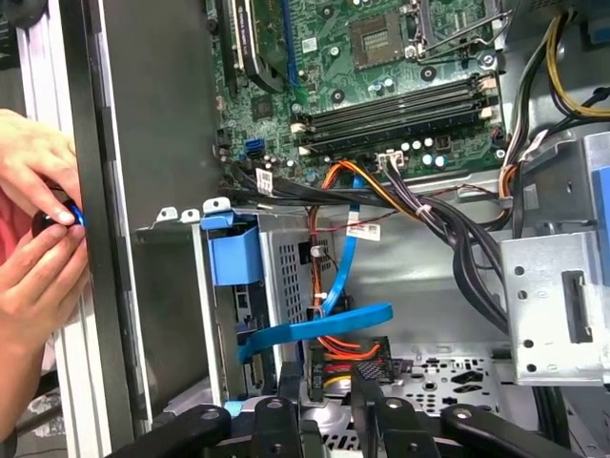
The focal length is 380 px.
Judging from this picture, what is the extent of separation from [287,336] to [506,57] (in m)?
0.275

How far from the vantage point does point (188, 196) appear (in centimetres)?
30.2

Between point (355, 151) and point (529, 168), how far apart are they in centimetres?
13.6

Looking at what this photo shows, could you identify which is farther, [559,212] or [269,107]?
[269,107]

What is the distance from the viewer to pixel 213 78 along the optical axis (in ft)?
1.215

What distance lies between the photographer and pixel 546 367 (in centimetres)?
15.2

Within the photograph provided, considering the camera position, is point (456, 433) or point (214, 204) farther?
point (214, 204)

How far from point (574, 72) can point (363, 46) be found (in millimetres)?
159

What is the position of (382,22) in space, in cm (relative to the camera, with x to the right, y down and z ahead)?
(6.6, -17.5, 31.2)

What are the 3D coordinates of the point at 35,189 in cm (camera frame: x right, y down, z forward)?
(-27.7, -4.6, 38.9)

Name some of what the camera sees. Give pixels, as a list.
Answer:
- blue flat cable [323,328]

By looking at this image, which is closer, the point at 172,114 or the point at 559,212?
the point at 559,212

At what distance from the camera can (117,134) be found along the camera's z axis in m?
0.221

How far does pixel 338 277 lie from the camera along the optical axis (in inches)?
10.97

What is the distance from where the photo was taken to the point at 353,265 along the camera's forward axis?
0.345 metres

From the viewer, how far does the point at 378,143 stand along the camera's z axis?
0.310 metres

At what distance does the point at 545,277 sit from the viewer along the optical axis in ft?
0.497

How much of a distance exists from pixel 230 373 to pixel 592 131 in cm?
30.0
